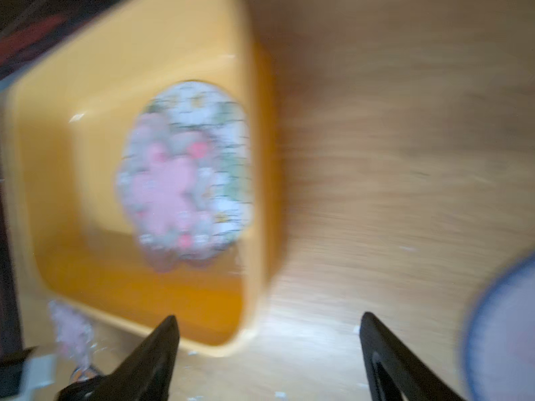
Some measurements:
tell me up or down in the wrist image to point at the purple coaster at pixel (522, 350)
Should be down.
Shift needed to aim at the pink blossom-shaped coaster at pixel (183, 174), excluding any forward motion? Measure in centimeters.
The offset is 8.6 centimetres to the left and 0.1 centimetres up.
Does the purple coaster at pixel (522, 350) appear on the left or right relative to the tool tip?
Should be right.
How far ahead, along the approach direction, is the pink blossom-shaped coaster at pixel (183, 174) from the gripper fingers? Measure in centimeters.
About 16.8 centimetres.
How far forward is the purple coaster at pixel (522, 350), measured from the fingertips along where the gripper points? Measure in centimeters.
2.4 centimetres.
